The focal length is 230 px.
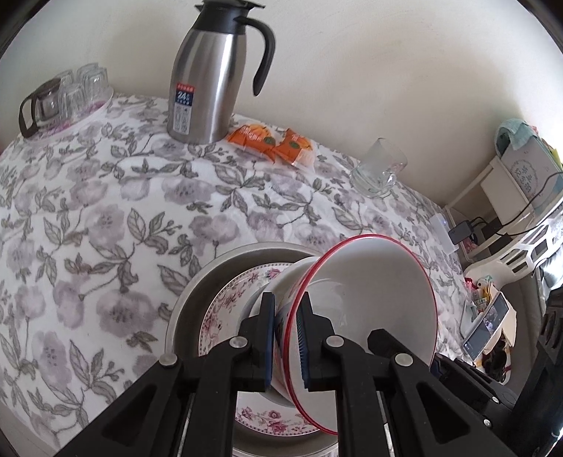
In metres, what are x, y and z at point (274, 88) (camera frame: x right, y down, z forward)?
(-0.015, -0.321, 0.445)

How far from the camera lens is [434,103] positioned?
40.4cm

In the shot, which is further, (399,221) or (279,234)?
(399,221)

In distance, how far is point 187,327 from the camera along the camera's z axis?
16.9cm

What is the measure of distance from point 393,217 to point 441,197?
366 mm

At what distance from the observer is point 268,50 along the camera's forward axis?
25.4 centimetres

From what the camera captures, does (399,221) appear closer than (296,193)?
No

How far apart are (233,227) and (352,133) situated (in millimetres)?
407

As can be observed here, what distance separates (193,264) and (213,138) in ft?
0.813

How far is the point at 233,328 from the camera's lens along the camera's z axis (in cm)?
20.5

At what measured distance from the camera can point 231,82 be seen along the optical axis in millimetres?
310

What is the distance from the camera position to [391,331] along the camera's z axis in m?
0.140

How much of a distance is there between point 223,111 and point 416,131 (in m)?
0.475

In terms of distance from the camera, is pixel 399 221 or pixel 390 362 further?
pixel 399 221

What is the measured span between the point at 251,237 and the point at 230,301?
0.115 meters

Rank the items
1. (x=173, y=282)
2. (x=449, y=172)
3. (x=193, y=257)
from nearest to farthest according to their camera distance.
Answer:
(x=173, y=282)
(x=193, y=257)
(x=449, y=172)

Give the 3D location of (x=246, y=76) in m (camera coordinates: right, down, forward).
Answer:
(-0.077, -0.343, 0.420)

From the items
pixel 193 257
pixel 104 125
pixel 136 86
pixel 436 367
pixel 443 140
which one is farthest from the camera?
pixel 443 140

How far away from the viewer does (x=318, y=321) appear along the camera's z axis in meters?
0.089

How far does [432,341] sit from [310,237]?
246 mm

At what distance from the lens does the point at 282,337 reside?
3.52 inches

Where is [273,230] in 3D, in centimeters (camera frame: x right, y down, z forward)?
(-1.2, 0.3, 32.6)

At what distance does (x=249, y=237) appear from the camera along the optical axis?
0.306 m
